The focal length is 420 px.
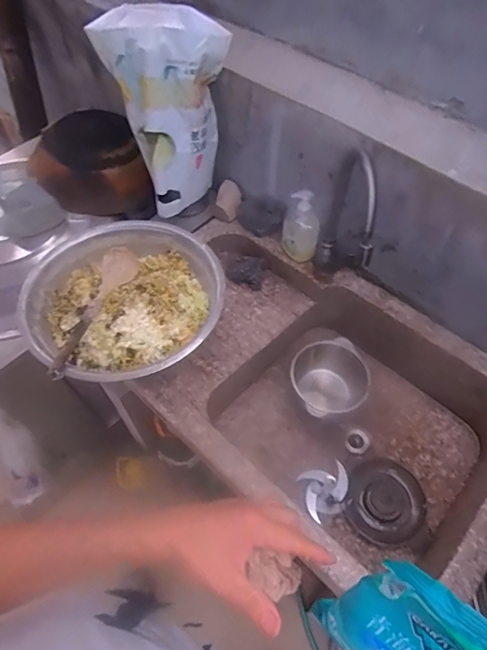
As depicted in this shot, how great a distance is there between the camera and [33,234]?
1045 millimetres

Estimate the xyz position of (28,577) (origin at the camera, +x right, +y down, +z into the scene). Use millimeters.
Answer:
(-177, 208, 345)

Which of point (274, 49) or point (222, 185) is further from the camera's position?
point (222, 185)

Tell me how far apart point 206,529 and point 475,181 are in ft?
2.224

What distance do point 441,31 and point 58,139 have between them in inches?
39.13

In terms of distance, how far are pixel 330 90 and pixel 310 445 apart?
2.470ft

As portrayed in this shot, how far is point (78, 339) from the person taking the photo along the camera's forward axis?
0.800 m

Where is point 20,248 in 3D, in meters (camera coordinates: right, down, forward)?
(-0.543, -0.186, 1.040)

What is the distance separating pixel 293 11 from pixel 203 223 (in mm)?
498

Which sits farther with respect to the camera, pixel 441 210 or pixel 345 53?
pixel 345 53

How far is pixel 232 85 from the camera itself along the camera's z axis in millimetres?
939

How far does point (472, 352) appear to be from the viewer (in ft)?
2.925

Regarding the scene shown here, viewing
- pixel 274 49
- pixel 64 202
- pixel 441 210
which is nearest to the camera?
pixel 441 210

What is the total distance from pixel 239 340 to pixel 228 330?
0.126 ft

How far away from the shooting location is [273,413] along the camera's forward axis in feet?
3.341

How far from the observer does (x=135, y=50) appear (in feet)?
2.662

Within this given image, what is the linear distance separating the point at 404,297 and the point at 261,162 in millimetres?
470

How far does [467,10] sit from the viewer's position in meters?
0.688

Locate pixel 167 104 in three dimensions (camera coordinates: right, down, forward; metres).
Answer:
(-0.156, -0.451, 0.875)

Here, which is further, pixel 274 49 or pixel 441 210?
pixel 274 49

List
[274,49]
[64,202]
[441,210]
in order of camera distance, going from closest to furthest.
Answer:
1. [441,210]
2. [274,49]
3. [64,202]

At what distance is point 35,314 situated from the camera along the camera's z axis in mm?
858

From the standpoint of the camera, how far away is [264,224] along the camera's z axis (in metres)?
1.082
